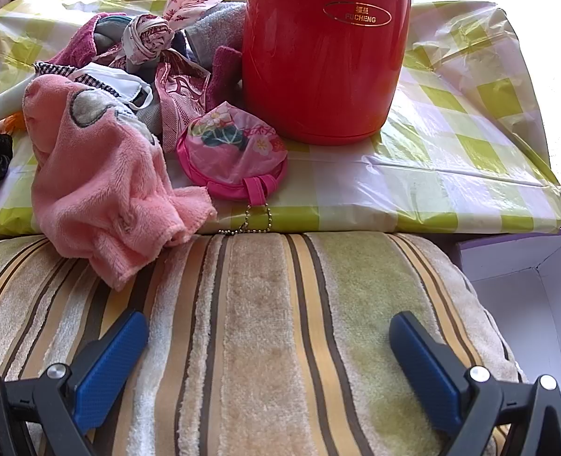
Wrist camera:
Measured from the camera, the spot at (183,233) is 11 cm away.
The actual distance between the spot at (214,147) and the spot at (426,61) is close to 39 cm.
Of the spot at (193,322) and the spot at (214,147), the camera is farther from the spot at (214,147).
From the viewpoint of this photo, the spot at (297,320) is 11 cm away.
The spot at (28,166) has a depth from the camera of 20 cm.
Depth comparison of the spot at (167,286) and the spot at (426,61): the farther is the spot at (426,61).
